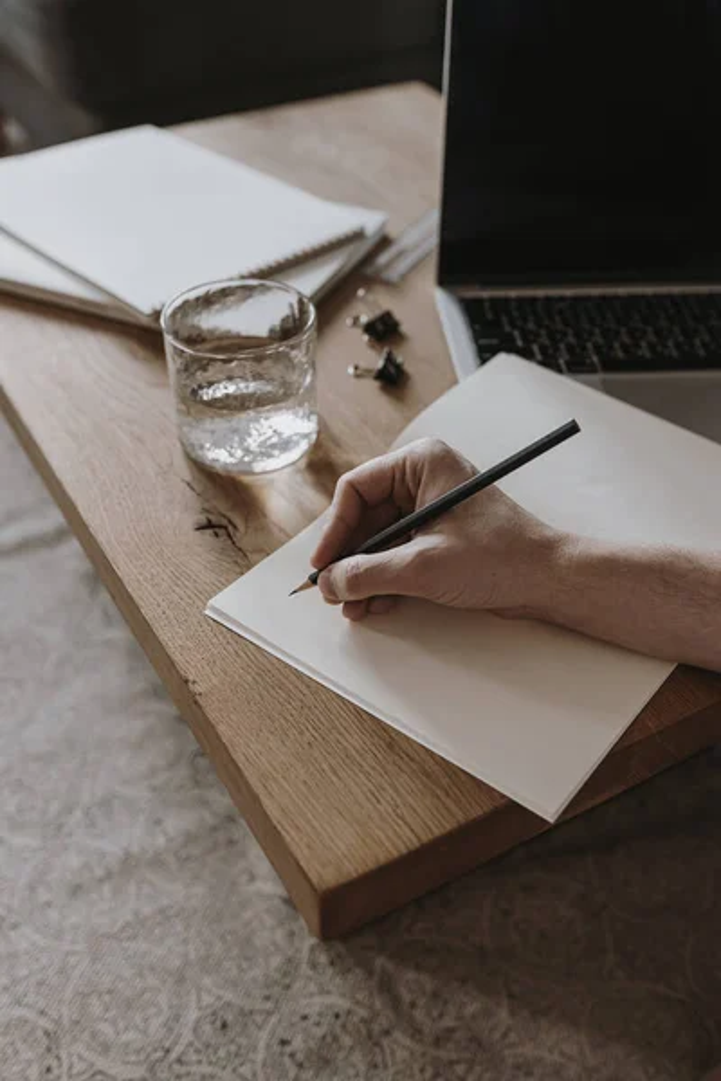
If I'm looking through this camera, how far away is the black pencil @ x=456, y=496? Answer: roughly 73.0 centimeters
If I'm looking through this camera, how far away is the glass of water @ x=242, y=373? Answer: roughly 83.1 centimeters
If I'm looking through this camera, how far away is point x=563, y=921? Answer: roughly 92.4 centimeters
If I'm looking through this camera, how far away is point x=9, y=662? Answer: roughly 108.9 centimeters
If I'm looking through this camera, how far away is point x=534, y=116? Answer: roughly 92.7 centimeters
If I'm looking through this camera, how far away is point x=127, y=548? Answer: roughly 79.7 centimeters
